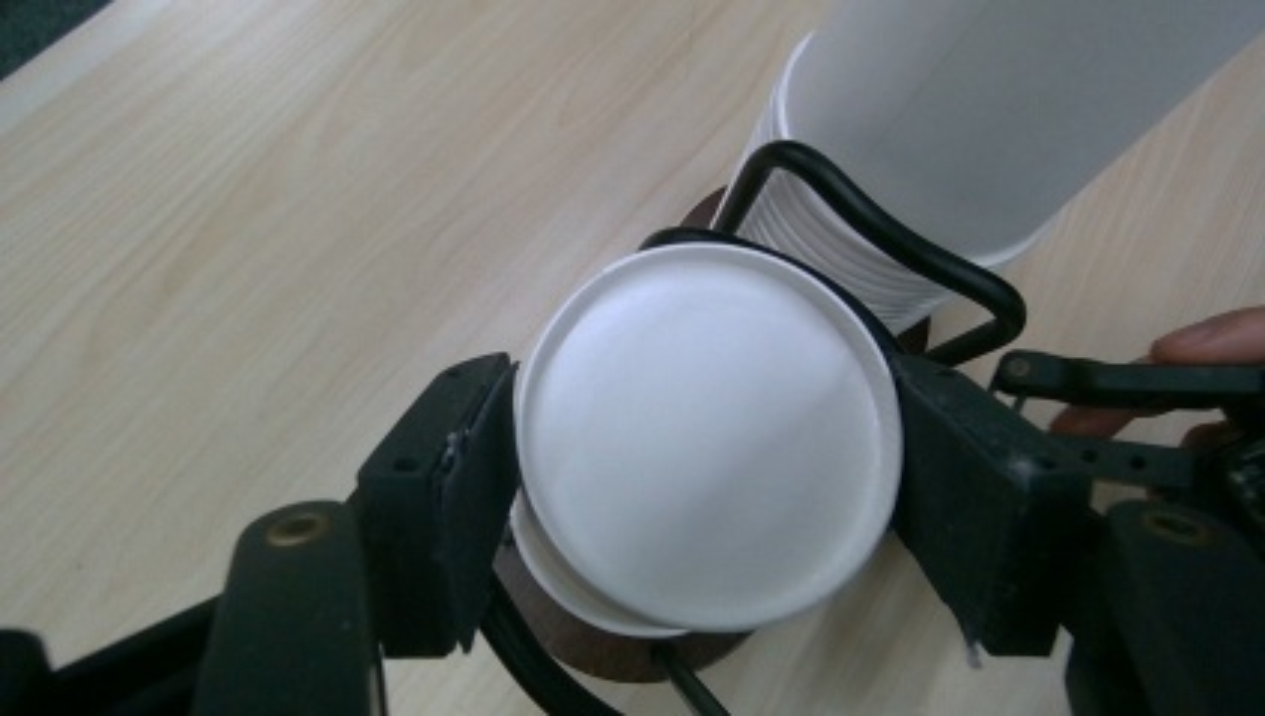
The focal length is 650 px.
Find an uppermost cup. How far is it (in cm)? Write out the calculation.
Position in the image: (705, 434)
Endpoints: (707, 243), (707, 630)
Apparent span = 630 - 243 = 387 px
Real span ~ 5.2 cm
Depth = focal length * real span / apparent span = 650 * 5.2 / 387 = 8.7 cm
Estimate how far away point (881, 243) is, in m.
0.129
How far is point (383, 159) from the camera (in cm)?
26.1
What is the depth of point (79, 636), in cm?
20.2
